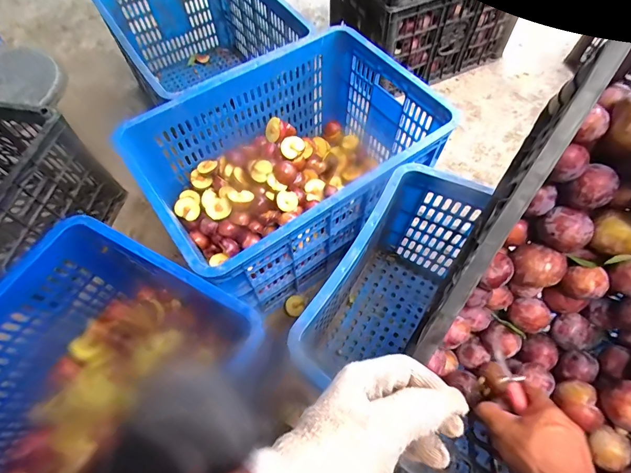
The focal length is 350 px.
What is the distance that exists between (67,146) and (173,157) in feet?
1.056

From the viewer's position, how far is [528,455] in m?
0.352

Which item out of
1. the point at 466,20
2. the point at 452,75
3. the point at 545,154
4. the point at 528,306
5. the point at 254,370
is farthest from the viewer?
the point at 452,75

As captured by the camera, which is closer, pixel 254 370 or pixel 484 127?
pixel 254 370

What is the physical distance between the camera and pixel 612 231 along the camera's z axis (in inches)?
16.61

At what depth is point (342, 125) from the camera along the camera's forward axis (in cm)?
97.9

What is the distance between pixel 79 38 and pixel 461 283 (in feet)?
5.067

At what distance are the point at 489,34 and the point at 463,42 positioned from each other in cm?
9.7

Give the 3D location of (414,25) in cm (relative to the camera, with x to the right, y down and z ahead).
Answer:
(26.8, -57.1, 94.8)

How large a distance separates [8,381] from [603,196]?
2.878 ft

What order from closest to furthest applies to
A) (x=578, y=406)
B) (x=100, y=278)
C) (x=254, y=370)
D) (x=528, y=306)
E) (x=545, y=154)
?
(x=545, y=154), (x=578, y=406), (x=528, y=306), (x=100, y=278), (x=254, y=370)

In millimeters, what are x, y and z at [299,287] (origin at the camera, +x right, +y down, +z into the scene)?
(-34, 111, 763)

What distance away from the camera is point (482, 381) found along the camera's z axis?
50.1cm

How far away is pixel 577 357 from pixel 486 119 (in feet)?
2.616

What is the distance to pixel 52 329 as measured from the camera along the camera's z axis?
605mm

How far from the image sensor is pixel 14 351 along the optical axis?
0.548m

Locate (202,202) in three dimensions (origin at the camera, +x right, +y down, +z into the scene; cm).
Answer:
(-24.4, -7.4, 76.0)

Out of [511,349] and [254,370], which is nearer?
[511,349]

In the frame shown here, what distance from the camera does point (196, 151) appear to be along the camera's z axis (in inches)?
30.69

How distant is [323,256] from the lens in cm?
73.4

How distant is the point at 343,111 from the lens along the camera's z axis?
3.108ft

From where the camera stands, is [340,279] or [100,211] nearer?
[340,279]

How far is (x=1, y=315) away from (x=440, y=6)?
114.4cm
